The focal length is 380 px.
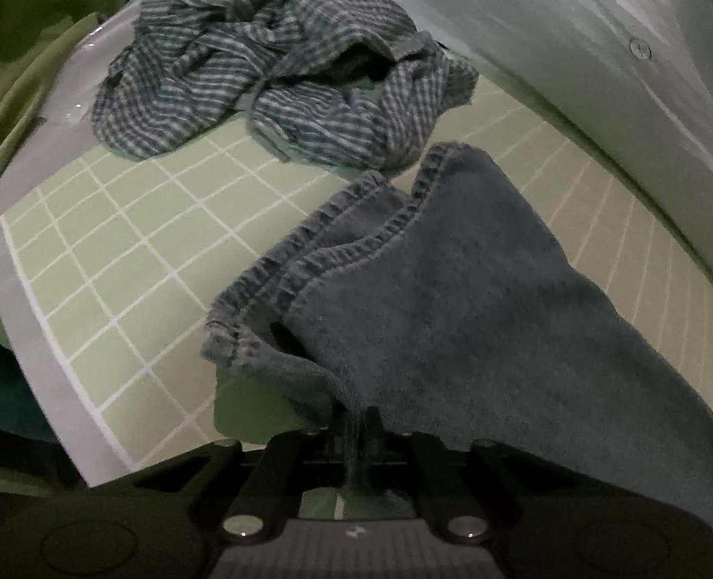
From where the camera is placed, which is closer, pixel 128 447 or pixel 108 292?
pixel 128 447

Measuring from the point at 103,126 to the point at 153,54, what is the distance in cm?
9.7

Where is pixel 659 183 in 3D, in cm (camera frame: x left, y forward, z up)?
(-38.2, 35.8, 14.5)

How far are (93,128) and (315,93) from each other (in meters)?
0.21

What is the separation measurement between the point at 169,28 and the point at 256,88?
0.351 ft

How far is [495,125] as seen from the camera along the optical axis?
14.70 inches

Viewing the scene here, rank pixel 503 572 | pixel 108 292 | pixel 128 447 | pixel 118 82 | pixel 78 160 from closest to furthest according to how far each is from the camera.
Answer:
1. pixel 503 572
2. pixel 128 447
3. pixel 108 292
4. pixel 78 160
5. pixel 118 82

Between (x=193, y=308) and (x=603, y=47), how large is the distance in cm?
48.8

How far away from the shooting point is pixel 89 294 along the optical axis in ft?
0.62

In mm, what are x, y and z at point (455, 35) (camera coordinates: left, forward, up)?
(-145, 464, 383)

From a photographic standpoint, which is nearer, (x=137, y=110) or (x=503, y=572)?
(x=503, y=572)

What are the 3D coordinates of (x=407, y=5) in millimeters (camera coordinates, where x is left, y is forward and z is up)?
(-79, 473, 449)

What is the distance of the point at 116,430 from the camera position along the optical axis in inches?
6.10

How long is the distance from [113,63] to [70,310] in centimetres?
29.0

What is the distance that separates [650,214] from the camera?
376mm

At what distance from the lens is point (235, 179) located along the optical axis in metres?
0.26

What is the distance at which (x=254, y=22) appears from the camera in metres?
0.26

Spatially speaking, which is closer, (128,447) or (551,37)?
(128,447)

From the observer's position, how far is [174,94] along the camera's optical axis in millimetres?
257

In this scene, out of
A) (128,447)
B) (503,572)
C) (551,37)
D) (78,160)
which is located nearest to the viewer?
(503,572)

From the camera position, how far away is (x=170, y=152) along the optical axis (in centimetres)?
26.2

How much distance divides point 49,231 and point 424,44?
40.7cm

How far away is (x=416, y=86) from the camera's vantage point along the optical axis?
1.069 ft
